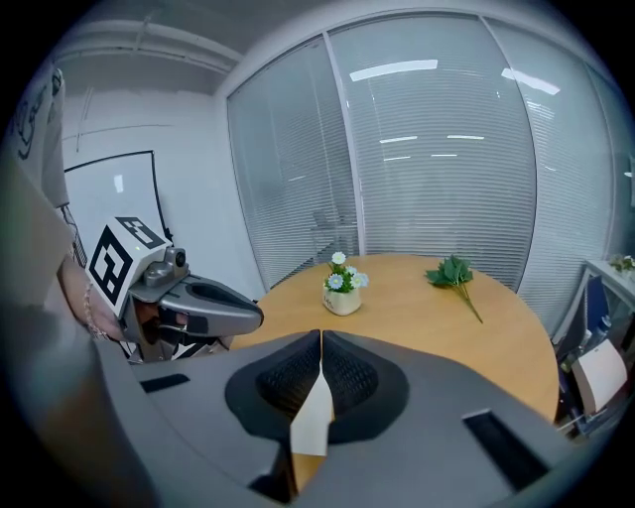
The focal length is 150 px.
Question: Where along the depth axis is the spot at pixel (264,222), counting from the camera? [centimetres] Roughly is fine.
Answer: 134 centimetres

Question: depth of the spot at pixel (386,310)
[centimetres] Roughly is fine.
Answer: 43 centimetres

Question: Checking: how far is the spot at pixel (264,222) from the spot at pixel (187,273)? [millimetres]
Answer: 1279 millimetres

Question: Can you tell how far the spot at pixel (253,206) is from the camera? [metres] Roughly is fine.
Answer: 1.34 metres

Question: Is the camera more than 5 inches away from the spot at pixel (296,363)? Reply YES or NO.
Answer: NO

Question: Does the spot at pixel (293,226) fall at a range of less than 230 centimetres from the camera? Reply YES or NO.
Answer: YES

